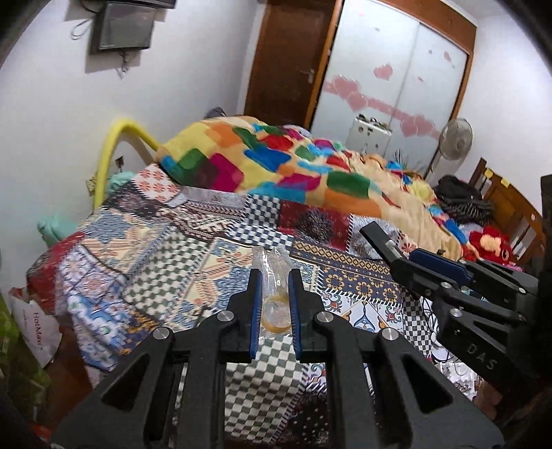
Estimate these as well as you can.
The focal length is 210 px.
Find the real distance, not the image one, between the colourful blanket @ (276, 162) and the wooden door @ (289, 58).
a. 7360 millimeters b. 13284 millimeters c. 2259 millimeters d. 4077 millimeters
c.
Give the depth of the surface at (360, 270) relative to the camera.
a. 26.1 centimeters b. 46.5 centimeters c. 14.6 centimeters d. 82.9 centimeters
b.
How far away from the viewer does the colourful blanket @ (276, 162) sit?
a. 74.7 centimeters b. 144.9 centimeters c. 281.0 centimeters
a.
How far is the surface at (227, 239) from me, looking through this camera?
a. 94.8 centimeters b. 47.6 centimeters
b.
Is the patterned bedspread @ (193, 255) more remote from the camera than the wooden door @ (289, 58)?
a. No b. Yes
a.
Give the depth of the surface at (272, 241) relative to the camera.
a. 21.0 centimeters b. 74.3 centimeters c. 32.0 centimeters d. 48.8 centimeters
d.
